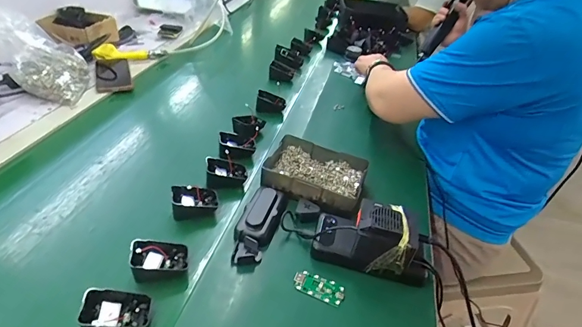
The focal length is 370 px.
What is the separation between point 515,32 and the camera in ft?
1.998

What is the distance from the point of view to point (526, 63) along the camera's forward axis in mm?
584

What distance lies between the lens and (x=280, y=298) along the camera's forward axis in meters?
0.485

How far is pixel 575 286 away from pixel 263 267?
160.2 cm

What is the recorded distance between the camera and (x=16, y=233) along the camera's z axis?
509 mm

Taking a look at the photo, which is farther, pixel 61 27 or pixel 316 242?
pixel 61 27

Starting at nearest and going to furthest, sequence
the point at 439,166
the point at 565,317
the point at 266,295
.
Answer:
1. the point at 266,295
2. the point at 439,166
3. the point at 565,317

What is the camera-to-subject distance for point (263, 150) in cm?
78.5

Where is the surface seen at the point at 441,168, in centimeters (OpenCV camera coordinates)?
(30.5, 1.0, 75.3)

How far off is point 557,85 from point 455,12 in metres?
0.465

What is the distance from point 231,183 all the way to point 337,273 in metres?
0.226

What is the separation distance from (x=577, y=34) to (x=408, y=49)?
790 mm

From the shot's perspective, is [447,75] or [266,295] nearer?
[266,295]

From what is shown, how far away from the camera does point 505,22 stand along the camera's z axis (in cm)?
61.9

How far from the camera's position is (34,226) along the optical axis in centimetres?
51.8

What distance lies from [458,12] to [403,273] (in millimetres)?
762

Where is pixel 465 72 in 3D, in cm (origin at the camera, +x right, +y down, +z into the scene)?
(29.8, -15.5, 63.3)

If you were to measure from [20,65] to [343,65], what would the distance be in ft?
2.609

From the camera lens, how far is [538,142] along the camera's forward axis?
64.4 centimetres

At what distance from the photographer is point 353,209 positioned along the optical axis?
1.880ft

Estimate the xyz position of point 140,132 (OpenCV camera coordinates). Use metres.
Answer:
(-0.289, -0.059, 0.712)

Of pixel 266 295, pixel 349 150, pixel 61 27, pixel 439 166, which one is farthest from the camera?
pixel 61 27

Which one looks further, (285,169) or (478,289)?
(478,289)
